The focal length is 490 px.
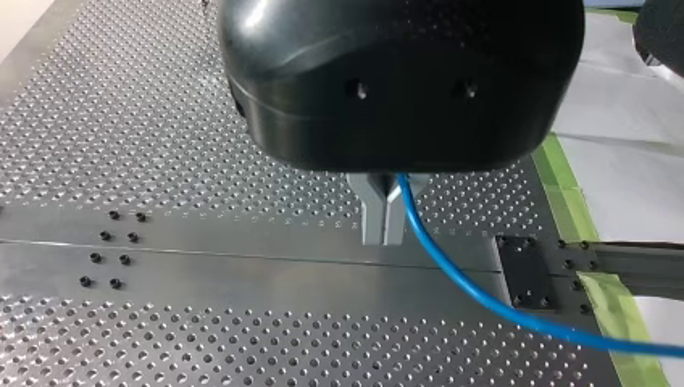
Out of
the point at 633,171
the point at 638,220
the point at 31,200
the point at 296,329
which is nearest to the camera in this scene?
the point at 296,329

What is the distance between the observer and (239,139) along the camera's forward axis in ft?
2.203

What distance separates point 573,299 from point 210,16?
743 mm

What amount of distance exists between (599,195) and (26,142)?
75.3cm

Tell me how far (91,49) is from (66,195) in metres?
0.319

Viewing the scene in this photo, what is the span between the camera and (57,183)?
23.20 inches

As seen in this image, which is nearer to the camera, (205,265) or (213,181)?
(205,265)

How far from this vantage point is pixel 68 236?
0.540 m

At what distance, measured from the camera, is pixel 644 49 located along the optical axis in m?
0.991

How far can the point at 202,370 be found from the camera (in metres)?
0.454

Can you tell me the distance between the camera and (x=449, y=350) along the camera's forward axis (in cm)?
49.0

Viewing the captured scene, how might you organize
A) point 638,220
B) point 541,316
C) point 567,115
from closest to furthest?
1. point 541,316
2. point 638,220
3. point 567,115

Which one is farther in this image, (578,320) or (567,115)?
(567,115)

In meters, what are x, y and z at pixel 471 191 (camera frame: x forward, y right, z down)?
(0.645, 0.163, -0.023)

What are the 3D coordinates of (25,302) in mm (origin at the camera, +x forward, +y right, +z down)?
(487, -320, 93)

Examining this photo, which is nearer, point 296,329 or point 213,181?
point 296,329

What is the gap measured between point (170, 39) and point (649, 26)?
0.914m

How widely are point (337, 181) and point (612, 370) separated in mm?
369

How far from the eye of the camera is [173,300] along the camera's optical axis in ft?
1.638

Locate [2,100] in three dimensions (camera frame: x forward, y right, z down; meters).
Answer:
(0.679, -0.478, -0.150)

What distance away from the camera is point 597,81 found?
34.31 inches

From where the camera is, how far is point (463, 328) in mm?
509

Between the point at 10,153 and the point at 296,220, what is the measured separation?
37.1 centimetres
